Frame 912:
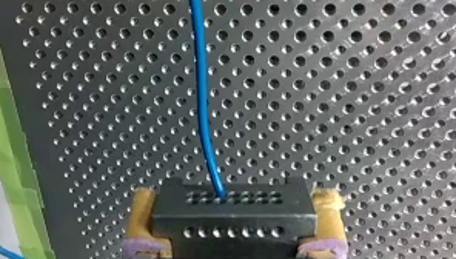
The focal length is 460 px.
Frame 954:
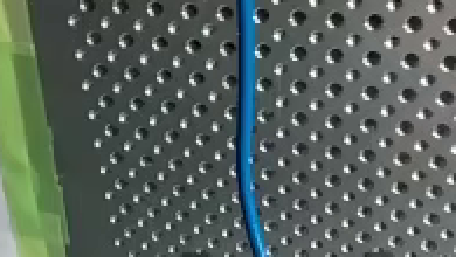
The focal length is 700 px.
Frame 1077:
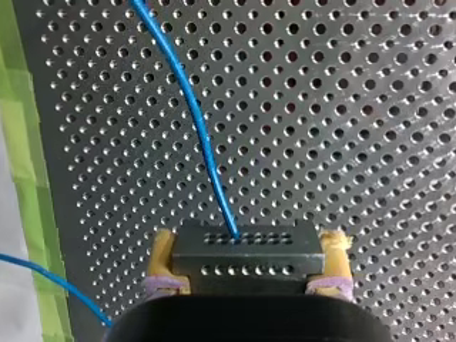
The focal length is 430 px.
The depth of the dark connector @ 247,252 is 10.6 centimeters.
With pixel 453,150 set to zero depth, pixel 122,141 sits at 6.5 centimeters.
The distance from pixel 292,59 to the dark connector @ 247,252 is 24.6 centimeters.
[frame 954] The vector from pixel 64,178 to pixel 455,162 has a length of 24.8 centimeters.
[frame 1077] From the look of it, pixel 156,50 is 34.4 centimeters from the camera.
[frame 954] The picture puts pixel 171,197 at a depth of 45.5 centimeters.
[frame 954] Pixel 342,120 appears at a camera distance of 39.6 centimeters.
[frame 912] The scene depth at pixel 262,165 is 41.6 centimeters.
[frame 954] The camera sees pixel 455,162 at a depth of 38.7 centimeters.
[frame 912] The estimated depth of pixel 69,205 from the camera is 48.7 centimeters.
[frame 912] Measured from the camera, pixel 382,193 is 39.8 centimeters away.
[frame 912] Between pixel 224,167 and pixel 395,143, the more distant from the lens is pixel 224,167.
